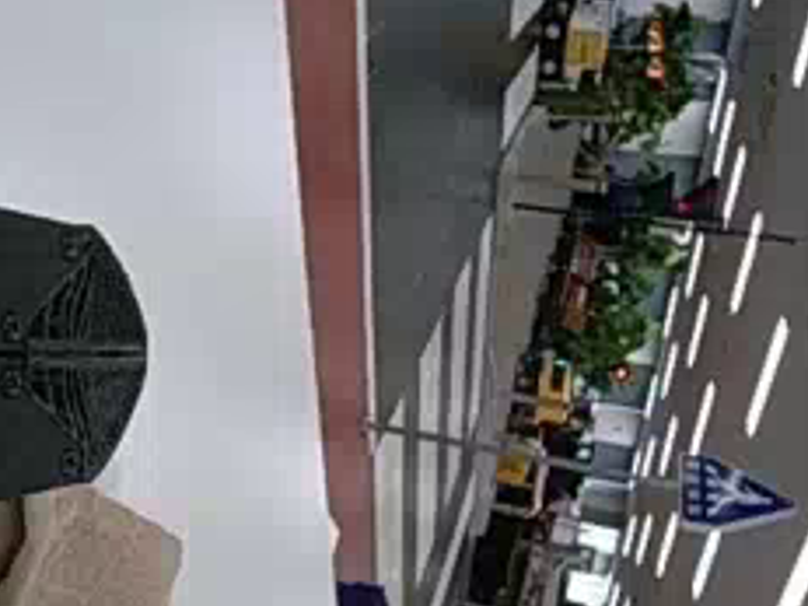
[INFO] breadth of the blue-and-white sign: 0.46 meters.
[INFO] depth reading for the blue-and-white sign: 3.27 meters.
